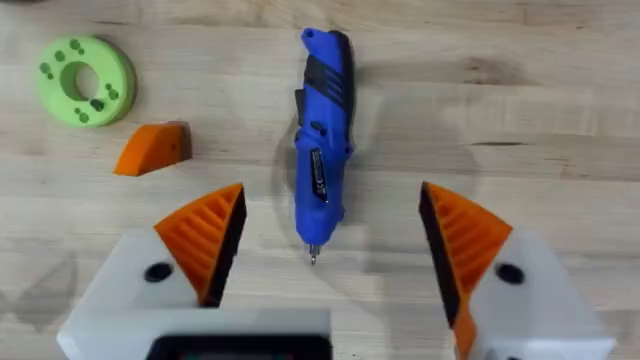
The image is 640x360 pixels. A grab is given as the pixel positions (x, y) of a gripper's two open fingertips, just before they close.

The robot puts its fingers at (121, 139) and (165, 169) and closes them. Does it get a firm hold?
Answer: Yes

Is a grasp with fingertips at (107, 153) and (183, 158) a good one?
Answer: Yes

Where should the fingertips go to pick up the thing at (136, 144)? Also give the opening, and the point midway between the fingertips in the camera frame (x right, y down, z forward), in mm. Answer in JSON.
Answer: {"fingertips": [[142, 107], [143, 193]], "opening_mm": 76, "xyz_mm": [-160, -20, 323]}

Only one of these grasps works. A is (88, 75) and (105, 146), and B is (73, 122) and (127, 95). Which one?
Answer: A

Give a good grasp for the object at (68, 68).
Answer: [[91, 27], [91, 81]]

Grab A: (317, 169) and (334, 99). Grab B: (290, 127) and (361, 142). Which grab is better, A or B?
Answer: B

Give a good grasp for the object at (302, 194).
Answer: [[285, 138], [363, 141]]

